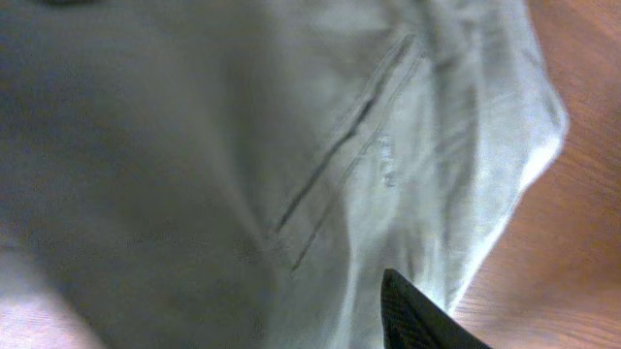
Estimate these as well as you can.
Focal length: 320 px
The sideways correction needed to align the end effector with the stitched pocket slit at (339, 145) is 18 millimetres to the right.
For the fingertips to be even with the stitched pocket slit at (339, 145), the arm must advance 118 millimetres.
